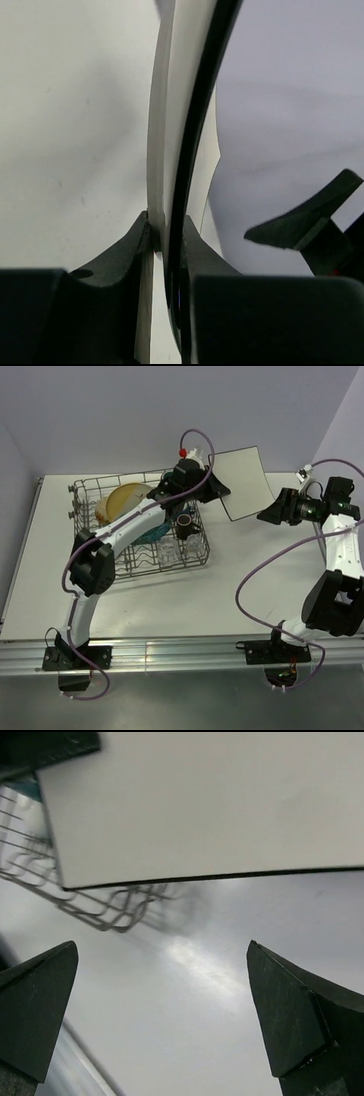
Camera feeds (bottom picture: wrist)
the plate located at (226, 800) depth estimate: 17 cm
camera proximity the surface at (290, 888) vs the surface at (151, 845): The surface at (151, 845)
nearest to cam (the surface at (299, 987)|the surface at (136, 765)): The surface at (299, 987)
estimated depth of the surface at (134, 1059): 43 cm
